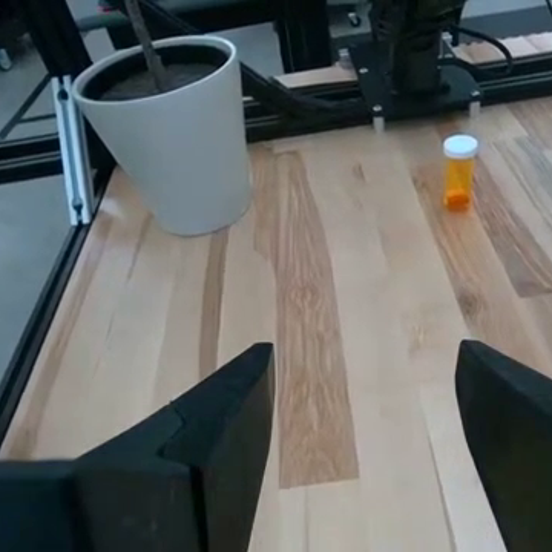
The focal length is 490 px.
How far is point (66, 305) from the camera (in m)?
0.420
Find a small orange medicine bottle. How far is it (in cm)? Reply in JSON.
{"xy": [459, 144], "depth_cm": 40.8}
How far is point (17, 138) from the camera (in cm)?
61.9
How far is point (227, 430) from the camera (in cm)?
7.0
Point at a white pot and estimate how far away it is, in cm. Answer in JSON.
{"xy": [172, 132], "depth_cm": 38.4}
